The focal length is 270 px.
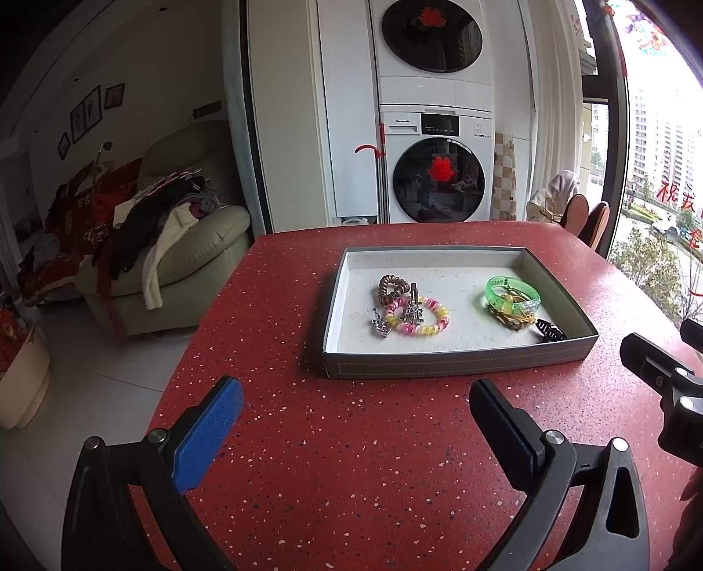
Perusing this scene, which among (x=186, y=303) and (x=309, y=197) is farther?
(x=309, y=197)

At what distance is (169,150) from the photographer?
1.16m

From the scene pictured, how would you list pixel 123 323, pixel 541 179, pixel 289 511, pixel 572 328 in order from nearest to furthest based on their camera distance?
pixel 289 511
pixel 572 328
pixel 123 323
pixel 541 179

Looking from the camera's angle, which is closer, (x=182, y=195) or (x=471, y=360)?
(x=471, y=360)

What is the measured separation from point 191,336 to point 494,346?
1287mm

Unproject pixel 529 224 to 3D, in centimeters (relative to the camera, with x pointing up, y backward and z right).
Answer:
(18.4, -54.1, 42.4)

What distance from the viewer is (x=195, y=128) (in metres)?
1.16

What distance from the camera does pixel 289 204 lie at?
3.607 ft

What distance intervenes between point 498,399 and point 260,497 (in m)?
0.18

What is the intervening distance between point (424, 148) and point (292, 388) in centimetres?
130.0

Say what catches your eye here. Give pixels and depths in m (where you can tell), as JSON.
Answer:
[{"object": "grey tray", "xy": [457, 365], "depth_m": 0.222}, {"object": "brown coil hair tie", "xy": [391, 288]}, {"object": "pink-yellow bead bracelet", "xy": [422, 321]}, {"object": "green bangle", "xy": [512, 295]}, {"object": "silver charm", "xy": [382, 326], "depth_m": 0.287}, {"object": "red table", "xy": [351, 461], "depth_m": 0.177}]

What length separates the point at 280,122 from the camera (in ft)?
2.90

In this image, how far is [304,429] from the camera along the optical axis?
20.4cm

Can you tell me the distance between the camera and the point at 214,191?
3.667ft

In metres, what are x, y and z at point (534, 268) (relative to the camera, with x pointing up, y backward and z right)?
(0.048, -0.340, 0.269)

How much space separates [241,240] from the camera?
1.07 meters

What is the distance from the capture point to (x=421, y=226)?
549 mm

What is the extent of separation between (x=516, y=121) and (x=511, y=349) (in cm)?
163.7
